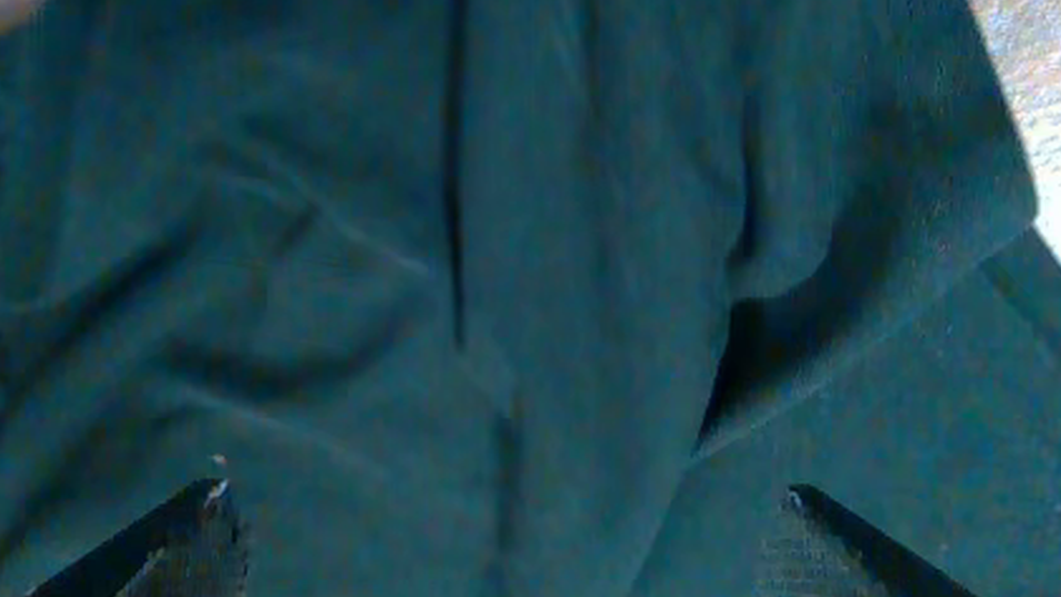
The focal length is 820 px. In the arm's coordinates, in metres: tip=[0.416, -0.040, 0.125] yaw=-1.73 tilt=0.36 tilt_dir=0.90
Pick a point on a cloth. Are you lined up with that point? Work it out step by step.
Cloth: at (457, 152)
Where the gripper would land: (663, 236)
Gap right in the image ~ -0.059 m
Gap up in the image ~ 0.019 m
Image right, in the arm's axes = (cos(yaw), sin(yaw)) = (cos(-1.73), sin(-1.73)) = (-0.159, -0.987)
Image up, in the arm's axes = (-sin(yaw), cos(yaw)) = (0.987, -0.159)
Move = gap right * image right + gap up * image up = -0.059 * (-0.159, -0.987) + 0.019 * (0.987, -0.159) = (0.028, 0.055) m
Target = tip + move = (0.416, -0.040) + (0.028, 0.055) = (0.444, 0.015) m
Length of the move = sqrt(0.028**2 + 0.055**2) = 0.062 m
Lined up (within 0.02 m)? 0.062 >= 0.02, so no
